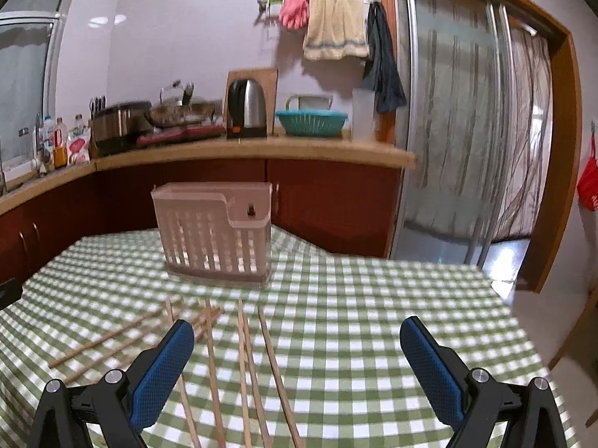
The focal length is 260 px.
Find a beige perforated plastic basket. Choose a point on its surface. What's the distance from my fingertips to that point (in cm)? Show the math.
Where the fingertips would meet: pixel (297, 321), depth ≈ 12.9 cm
Beige perforated plastic basket: pixel (213, 227), depth ≈ 34.6 cm
Ahead = object depth - fingertip depth = 34.6 - 12.9 = 21.7 cm
Right of the fingertips ≈ -11.6 cm
Down from the fingertips ≈ -7.0 cm
Straight-line distance = sqrt(ahead^2 + right^2 + down^2) = sqrt(21.7^2 + (-11.6)^2 + (-7.0)^2) = 25.6 cm
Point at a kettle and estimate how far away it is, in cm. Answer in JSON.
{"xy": [247, 117], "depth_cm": 76.7}
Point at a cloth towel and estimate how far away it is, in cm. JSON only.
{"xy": [330, 36], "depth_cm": 81.6}
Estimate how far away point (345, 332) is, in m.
0.308
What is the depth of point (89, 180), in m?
0.724
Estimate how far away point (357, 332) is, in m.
0.309
